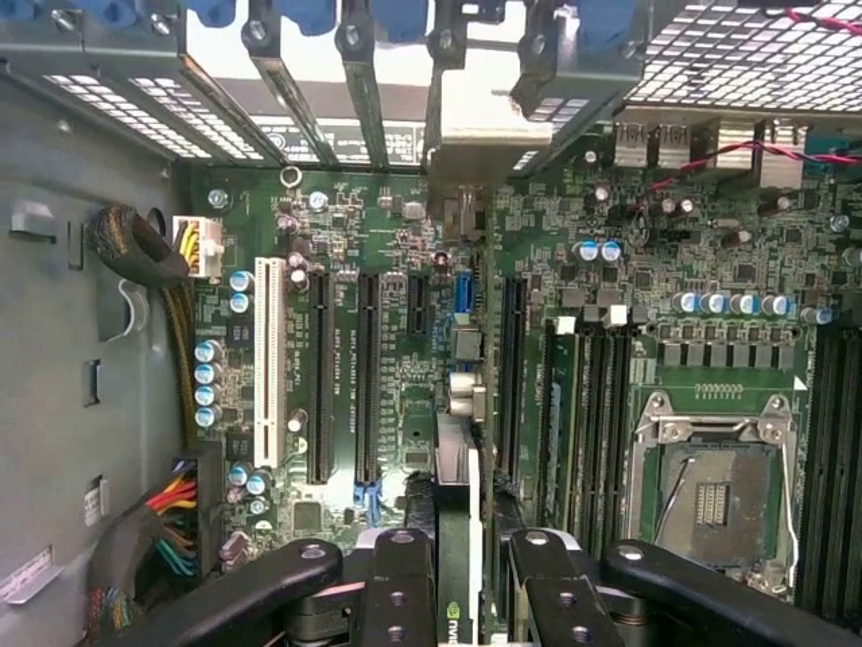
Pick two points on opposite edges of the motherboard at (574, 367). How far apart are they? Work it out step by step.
Actual size ≈ 27.1 cm
Endpoints: (198, 342), (814, 383)
Size in the image = √((814 − 198)² + (383 − 342)²) = 617 px
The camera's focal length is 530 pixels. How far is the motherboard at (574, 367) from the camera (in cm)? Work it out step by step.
Distance from the camera = focal length × actual size / size in the image = 530 × 27.1 / 617 = 23.3 cm
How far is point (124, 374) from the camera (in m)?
0.18
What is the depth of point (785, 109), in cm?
19.3
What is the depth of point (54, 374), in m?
0.15
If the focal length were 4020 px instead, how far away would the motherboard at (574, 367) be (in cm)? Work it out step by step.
Distance from the camera = focal length × actual size / size in the image = 4020 × 27.1 / 617 = 176.6 cm
